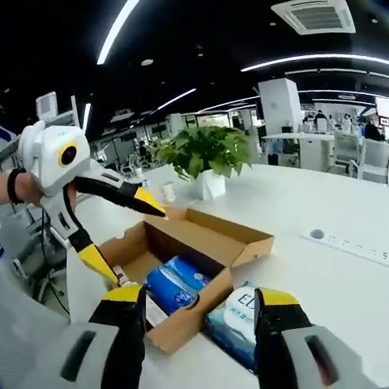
sensor-to-green potted plant at (203, 154) distance = 0.616 m
camera depth of the spot at pixel (213, 208) = 0.623 m
camera-to-spot at pixel (63, 280) distance = 1.371 m
the spot at pixel (101, 214) depth estimate = 0.861 m
distance from camera to the spot at pixel (213, 210) = 0.612 m
